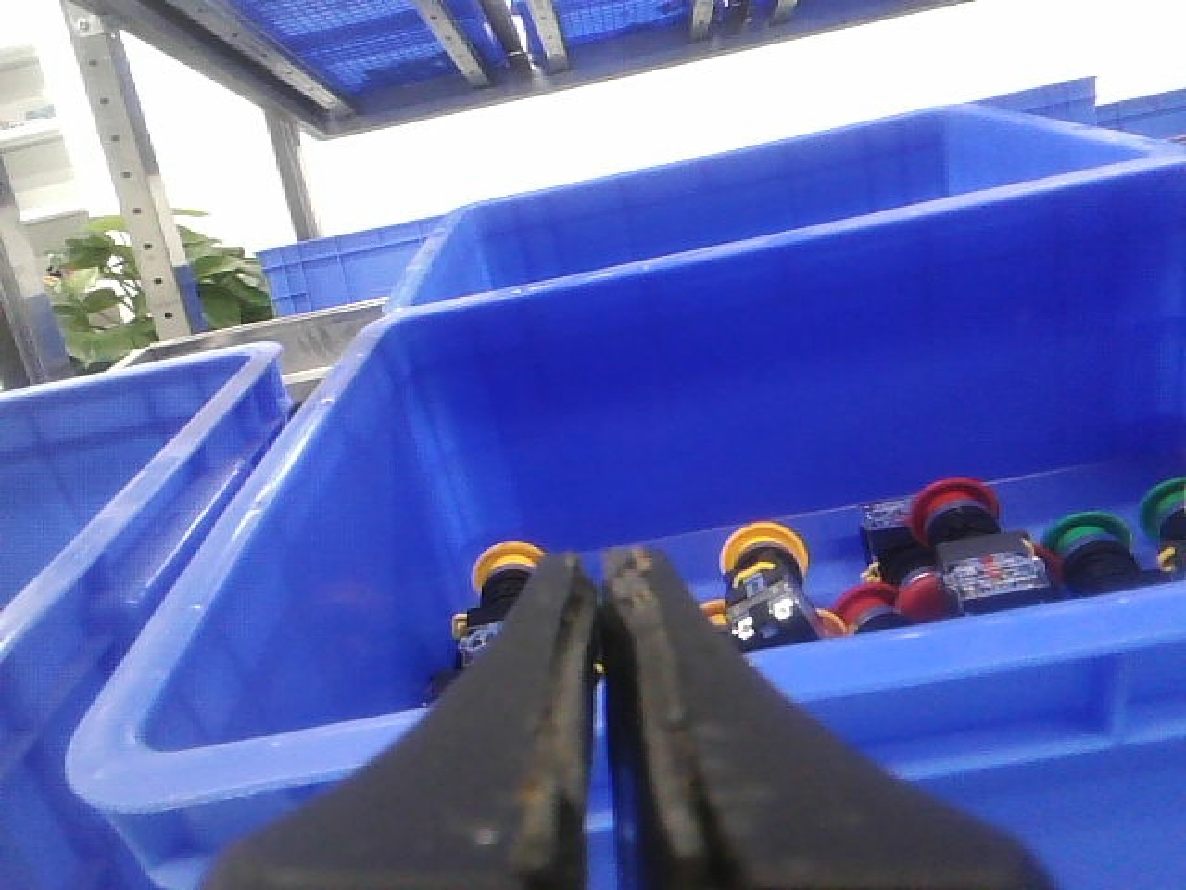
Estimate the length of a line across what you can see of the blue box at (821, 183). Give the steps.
True size ≈ 43.3 cm
Endpoints: (417, 255), (1111, 133)
Size in the image = √((1111 − 417)² + (255 − 133)²) = 705 px
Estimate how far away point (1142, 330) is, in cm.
47.2
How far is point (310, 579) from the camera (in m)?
0.310
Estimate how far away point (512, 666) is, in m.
0.086
